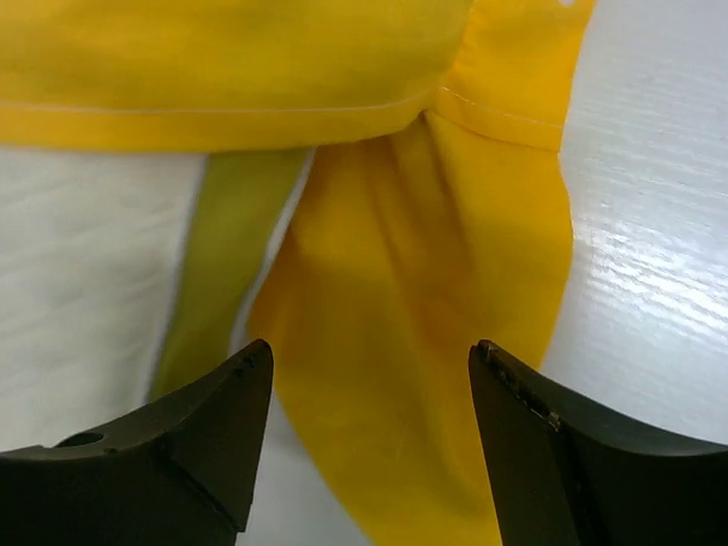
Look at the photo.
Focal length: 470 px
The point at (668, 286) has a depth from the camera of 145 millimetres.
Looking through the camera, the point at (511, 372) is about 109 millimetres away.
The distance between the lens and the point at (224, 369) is 115 millimetres.
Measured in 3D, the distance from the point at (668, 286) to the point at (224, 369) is 135 millimetres.
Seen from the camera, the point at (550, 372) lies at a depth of 158 millimetres.
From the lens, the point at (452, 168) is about 150 millimetres away.
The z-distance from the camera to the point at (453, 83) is 150 millimetres.
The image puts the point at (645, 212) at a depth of 145 millimetres.
